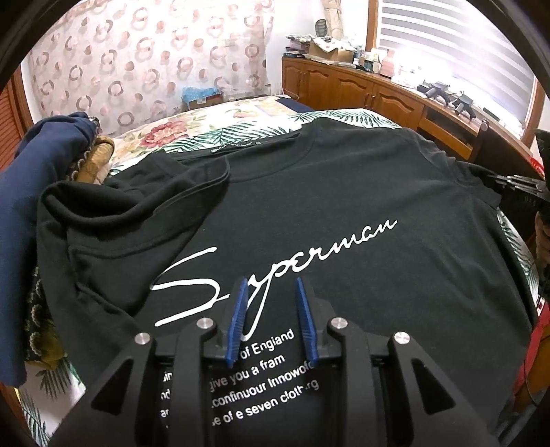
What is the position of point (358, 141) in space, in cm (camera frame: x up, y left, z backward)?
(10.2, -10.2, -22.1)

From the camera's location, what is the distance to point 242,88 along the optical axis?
5.556 ft

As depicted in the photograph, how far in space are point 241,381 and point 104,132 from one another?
7.044ft

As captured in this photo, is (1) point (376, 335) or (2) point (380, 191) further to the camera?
(2) point (380, 191)

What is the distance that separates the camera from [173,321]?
11.5 centimetres

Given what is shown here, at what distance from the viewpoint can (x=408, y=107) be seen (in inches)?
35.10

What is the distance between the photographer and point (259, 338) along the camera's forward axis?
0.110m

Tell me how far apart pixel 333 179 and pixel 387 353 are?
0.161 m

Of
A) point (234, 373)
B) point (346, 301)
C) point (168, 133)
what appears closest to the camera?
point (234, 373)

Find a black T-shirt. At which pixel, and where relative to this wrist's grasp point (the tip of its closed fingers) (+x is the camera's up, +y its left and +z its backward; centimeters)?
(343,192), offset (6.7, -6.5, -5.1)

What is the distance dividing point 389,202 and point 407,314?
10.3cm

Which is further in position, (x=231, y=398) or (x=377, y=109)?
(x=377, y=109)

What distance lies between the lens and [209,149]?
0.744ft

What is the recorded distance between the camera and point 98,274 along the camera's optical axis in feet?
0.391

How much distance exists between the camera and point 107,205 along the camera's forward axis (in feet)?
0.473

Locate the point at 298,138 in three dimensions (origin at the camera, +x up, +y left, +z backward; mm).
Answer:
(103, -30, -226)

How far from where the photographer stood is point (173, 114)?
1576mm

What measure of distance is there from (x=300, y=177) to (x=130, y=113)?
1.968 meters
